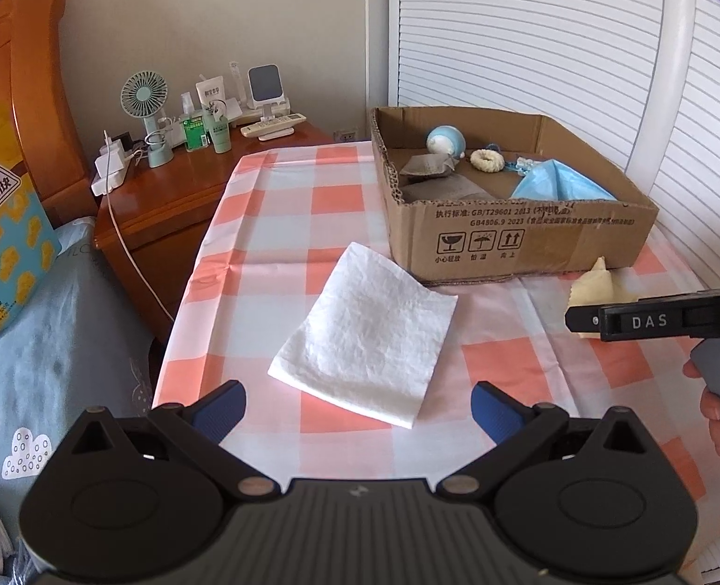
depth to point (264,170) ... 16.4 inches
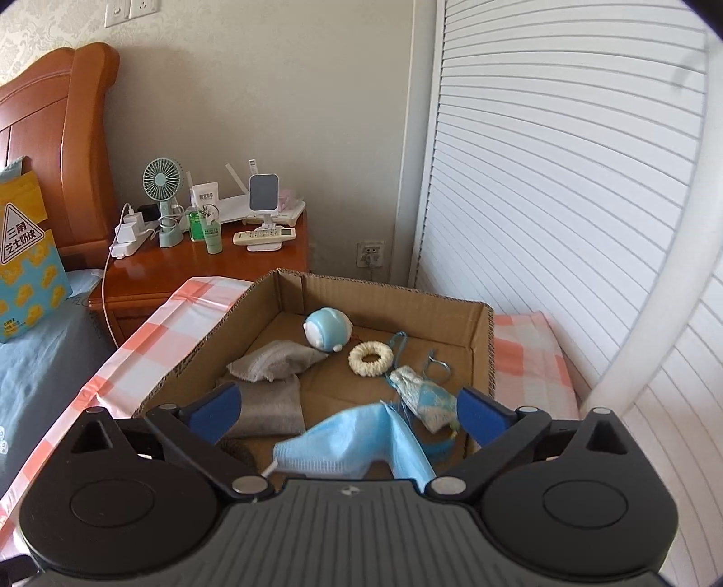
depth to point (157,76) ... 24.1 inches
